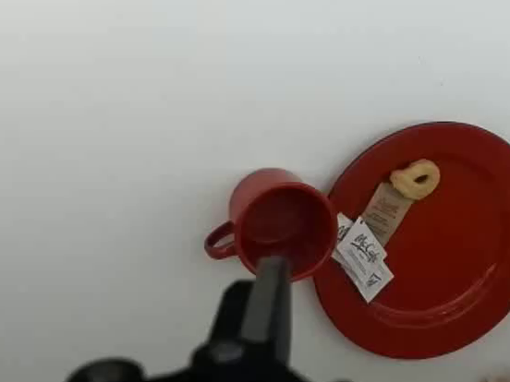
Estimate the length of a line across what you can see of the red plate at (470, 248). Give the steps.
Physical size ≈ 25.9 cm
Opposite edges: (409, 359), (452, 121)
Size in the image = √((452 - 409)² + (359 - 121)²) = 242 px
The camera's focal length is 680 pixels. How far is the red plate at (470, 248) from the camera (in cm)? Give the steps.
Distance = focal length · physical size / size in the image = 680 · 25.9 / 242 = 72.8 cm
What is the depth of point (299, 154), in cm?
64.8
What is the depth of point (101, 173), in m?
0.60
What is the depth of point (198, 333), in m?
0.67
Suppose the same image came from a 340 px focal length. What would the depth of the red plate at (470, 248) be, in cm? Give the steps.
Distance = focal length · physical size / size in the image = 340 · 25.9 / 242 = 36.4 cm
